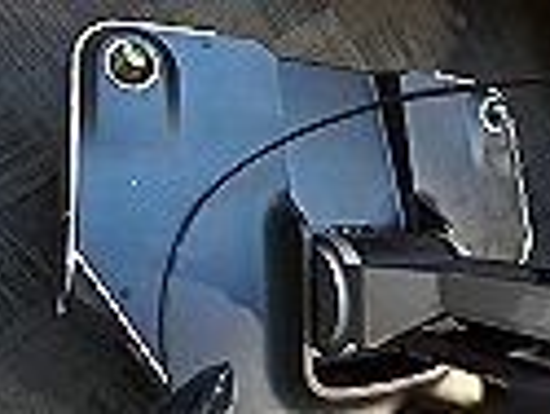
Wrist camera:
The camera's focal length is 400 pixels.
> Guess how far the spot at pixel (446,55) is from the lens.
39.9 in
> Guess how far the spot at pixel (107,253) is from the lens.
14.8 in
> Guess how far the spot at pixel (371,46) is from the lens.
36.5 in
> Guess how far the spot at pixel (143,394) is from the lens.
29.2 in
> Guess how far the spot at pixel (459,68) is from the lens.
40.4 in
> Guess how far the spot at pixel (11,323) is from the lens.
25.9 in
